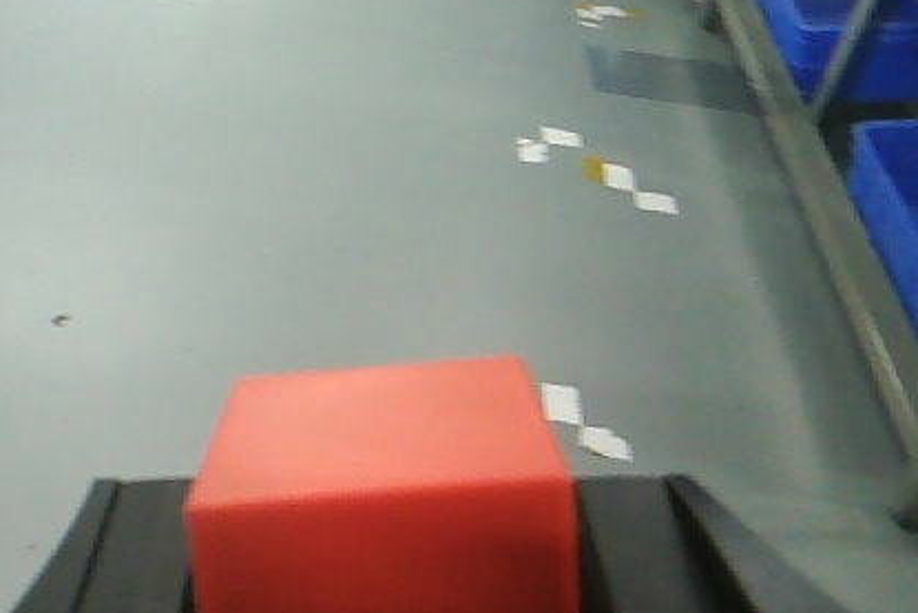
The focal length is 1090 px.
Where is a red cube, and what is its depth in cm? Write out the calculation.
Location: (383, 514)
Edge pixels: (198, 609), (577, 578)
Size in pixels = √((577 − 198)² + (609 − 578)²) = 380 px
Actual size ≈ 3.3 cm
Depth = focal length × actual size / size in pixels = 1090 × 3.3 / 380 = 9.5 cm
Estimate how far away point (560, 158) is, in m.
1.904
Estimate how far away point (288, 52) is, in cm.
201.0
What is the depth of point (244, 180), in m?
1.713
